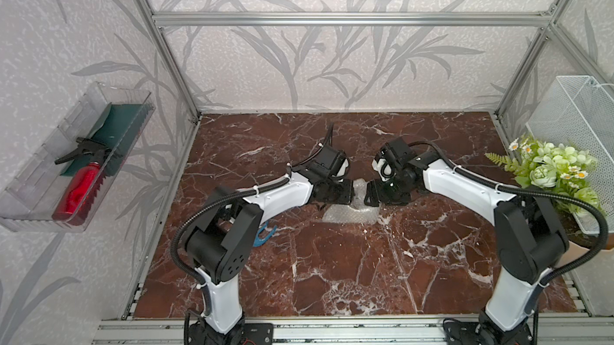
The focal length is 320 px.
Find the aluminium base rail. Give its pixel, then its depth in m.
(151, 340), 0.765 m
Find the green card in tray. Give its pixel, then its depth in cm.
(126, 125), 69.6 cm
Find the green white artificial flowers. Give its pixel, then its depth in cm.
(562, 169), 67.5 cm
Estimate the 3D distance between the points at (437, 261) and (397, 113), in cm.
55.7
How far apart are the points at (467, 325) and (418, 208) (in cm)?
31.9
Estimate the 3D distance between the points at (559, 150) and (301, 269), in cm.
68.7
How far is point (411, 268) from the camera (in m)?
0.861
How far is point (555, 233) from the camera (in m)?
0.509
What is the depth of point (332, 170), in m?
0.768
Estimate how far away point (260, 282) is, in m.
0.840
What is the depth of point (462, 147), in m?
1.136
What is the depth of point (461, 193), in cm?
58.4
